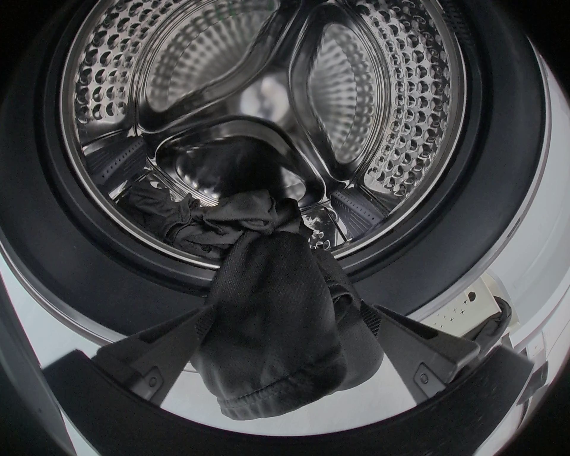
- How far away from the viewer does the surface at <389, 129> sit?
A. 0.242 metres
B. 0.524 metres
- A
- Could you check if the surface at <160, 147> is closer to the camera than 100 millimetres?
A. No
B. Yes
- A
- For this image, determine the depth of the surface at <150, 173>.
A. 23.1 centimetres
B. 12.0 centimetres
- A
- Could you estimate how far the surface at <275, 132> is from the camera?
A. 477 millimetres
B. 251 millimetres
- B
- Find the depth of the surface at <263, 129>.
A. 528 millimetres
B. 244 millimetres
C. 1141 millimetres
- B
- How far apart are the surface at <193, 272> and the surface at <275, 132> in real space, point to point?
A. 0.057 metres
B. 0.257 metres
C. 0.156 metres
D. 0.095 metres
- B
